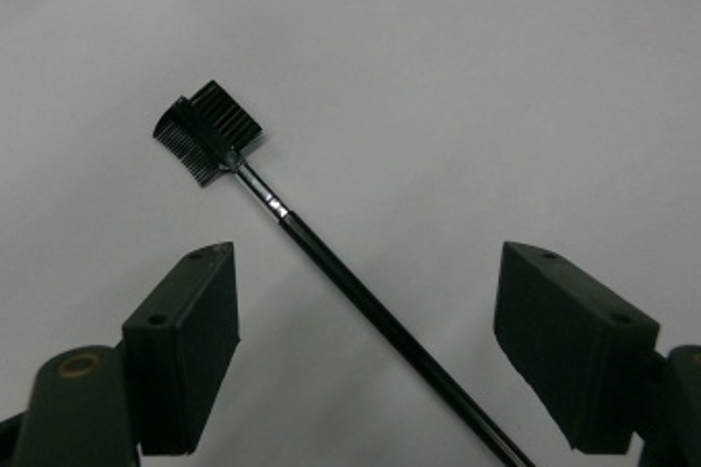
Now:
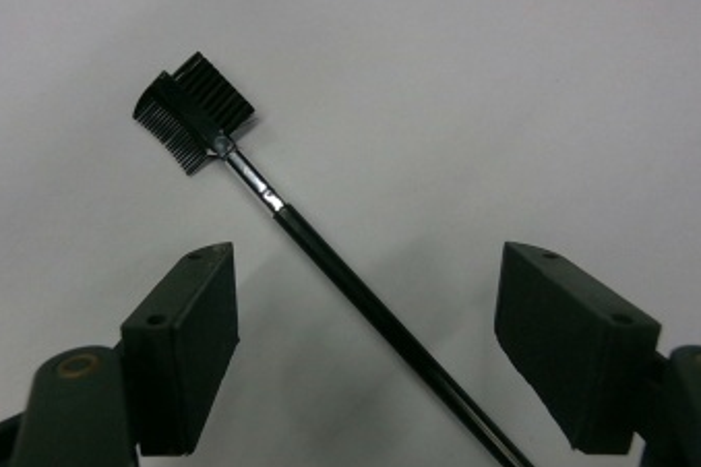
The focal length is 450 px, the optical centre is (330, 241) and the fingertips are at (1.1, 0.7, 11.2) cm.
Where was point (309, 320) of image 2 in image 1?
[310, 319]
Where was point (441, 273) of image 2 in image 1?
[433, 273]
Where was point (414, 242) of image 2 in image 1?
[409, 244]
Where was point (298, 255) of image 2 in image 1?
[301, 257]
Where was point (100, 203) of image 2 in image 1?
[120, 212]
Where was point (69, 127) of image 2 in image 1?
[95, 145]
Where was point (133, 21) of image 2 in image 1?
[155, 55]
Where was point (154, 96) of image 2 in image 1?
[172, 117]
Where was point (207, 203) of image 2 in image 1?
[218, 212]
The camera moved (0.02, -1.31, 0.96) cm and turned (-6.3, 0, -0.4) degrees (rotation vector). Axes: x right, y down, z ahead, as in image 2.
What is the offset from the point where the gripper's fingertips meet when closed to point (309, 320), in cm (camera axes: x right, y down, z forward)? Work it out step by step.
In image 1: (310, 319)
Lens distortion: small
Without the rotation = (310, 319) rotated by (6.3, 0, 0.4) degrees = (310, 269)
Disparity in y = 269 − 320 = -51 px
Pixels from centre = 269 − 241 = 28 px
Depth = (focal length × move down − pixels from centre × move ahead) ÷ disparity = (450 × (-1.31) − 28 × 0.96) ÷ (-51) = (-589.5 − 26.88) ÷ (-51) = -616.38 ÷ (-51) = 12.1 cm
Right of the camera = (x − centre x) × depth ÷ focal length = (309 − 330) × 12.1 ÷ 450 = -0.6 cm
Down from the camera = (y − centre y) × depth ÷ focal length = (320 − 241) × 12.1 ÷ 450 = 2.1 cm
Offset = (right, down, depth) − fingertips = (-0.6, 2.1, 12.1) − (1.1, 0.7, 11.2) = (-1.7, 1.4, 0.9) cm
If I closed now, would that point be between the fingertips? maybe
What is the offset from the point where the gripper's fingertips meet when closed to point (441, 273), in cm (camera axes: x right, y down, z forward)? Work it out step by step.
In image 1: (433, 273)
Lens distortion: small
Without the rotation = (433, 273) rotated by (6.3, 0, 0.4) degrees = (433, 224)
Disparity in y = 224 − 273 = -49 px
Pixels from centre = 224 − 241 = -17 px
Depth = (focal length × move down − pixels from centre × move ahead) ÷ disparity = (450 × (-1.31) − (-17) × 0.96) ÷ (-49) = (-589.5 − (-16.32)) ÷ (-49) = -573.18 ÷ (-49) = 11.7 cm
Right of the camera = (x − centre x) × depth ÷ focal length = (441 − 330) × 11.7 ÷ 450 = 2.9 cm
Down from the camera = (y − centre y) × depth ÷ focal length = (273 − 241) × 11.7 ÷ 450 = 0.8 cm
Offset = (right, down, depth) − fingertips = (2.9, 0.8, 11.7) − (1.1, 0.7, 11.2) = (1.8, 0.1, 0.5) cm
If I closed now, would that point be between the fingertips? yes
